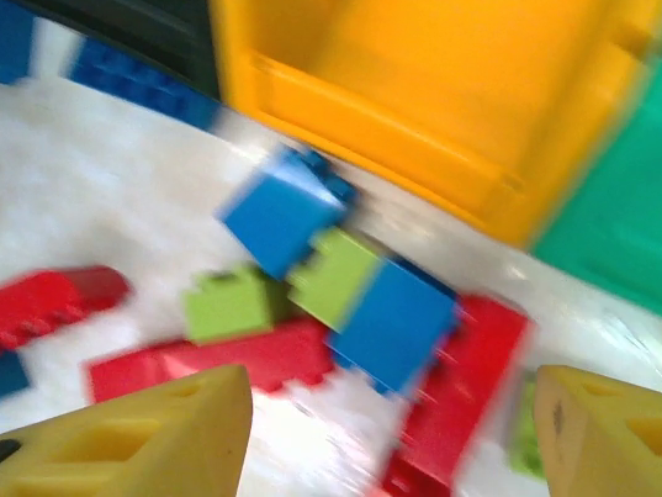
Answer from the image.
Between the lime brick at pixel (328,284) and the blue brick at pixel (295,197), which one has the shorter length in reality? the lime brick
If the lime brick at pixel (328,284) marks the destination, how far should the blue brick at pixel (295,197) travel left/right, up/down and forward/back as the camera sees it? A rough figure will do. 0.01 metres right, then 0.03 metres down, then 0.00 metres back
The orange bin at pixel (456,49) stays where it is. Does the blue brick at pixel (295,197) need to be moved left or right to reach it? right
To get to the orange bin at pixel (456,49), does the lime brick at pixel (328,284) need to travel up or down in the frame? up
